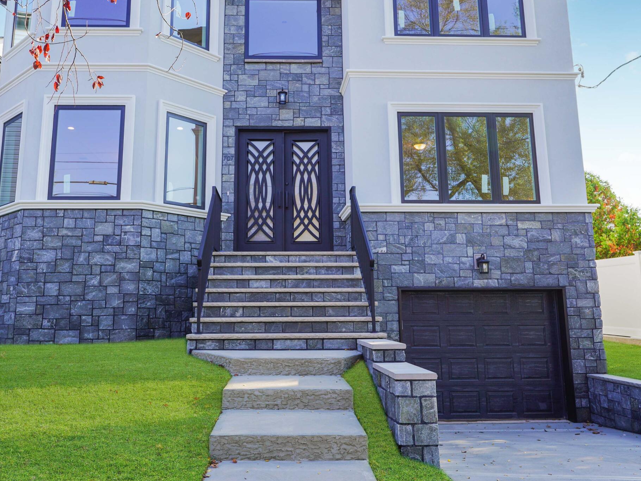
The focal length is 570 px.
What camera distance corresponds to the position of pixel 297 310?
21.8 ft

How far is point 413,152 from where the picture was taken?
8.20m

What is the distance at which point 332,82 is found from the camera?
919cm

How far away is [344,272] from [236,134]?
3017 millimetres

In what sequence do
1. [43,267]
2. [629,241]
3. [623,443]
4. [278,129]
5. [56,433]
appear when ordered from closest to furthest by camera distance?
[56,433], [623,443], [43,267], [278,129], [629,241]

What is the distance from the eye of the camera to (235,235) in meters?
8.89

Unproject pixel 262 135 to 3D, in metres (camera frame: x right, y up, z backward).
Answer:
(-0.94, 1.70, -9.09)

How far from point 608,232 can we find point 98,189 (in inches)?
846

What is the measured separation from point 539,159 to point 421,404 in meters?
5.35

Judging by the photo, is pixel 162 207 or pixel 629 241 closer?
pixel 162 207

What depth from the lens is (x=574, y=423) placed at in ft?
25.0

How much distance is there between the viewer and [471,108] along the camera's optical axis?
835cm

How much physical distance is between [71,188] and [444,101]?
551 centimetres

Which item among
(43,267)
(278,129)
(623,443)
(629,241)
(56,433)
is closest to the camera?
(56,433)

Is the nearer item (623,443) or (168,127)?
(623,443)

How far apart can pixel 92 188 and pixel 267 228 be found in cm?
267

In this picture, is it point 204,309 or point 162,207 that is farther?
point 162,207

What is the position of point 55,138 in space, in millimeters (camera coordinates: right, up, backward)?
(-3839, 1477, -7962)

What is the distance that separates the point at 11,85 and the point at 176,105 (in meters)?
2.79

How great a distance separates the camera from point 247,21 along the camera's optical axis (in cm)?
926

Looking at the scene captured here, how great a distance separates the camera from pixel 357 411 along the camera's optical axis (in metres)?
4.53

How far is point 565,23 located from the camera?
28.3 feet

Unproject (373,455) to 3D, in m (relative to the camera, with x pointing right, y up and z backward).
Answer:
(0.34, -1.42, -3.92)
